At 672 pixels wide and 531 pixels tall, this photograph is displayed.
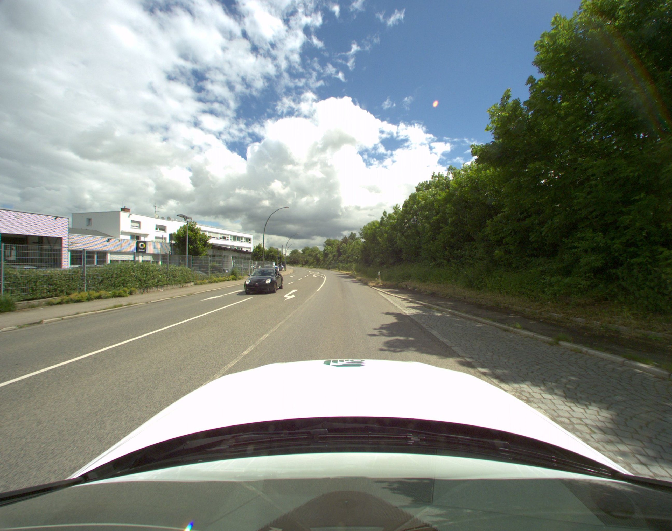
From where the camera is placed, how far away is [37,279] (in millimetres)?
8935

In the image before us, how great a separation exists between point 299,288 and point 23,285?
11704 millimetres

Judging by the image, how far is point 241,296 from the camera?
1284 centimetres

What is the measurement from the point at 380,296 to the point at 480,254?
15.8ft

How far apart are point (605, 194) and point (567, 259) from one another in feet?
8.94

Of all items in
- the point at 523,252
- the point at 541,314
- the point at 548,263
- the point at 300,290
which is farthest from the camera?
the point at 300,290

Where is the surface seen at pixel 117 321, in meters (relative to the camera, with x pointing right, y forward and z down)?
(-6.40, 7.22, 1.63)

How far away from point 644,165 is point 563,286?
10.7ft

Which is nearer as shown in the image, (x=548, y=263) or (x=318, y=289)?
(x=548, y=263)

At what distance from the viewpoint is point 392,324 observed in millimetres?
6472

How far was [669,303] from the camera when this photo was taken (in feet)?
18.0

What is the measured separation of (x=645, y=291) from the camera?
5.63 m

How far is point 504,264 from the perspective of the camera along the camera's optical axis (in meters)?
11.0

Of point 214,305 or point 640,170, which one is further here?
point 214,305

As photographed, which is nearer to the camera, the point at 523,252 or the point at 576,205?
the point at 576,205

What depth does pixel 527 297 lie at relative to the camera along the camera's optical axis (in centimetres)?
870

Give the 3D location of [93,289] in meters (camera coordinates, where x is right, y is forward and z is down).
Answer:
(-10.72, 10.90, 1.08)

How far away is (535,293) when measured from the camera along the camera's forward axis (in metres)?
8.48

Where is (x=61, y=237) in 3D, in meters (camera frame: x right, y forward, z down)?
(-30.19, 27.15, -2.87)

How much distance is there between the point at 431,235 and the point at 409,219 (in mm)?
5910

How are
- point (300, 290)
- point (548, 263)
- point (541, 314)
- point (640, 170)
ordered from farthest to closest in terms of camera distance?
point (300, 290)
point (548, 263)
point (541, 314)
point (640, 170)

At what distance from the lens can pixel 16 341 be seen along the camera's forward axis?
5.29 metres

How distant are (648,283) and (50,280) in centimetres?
1810
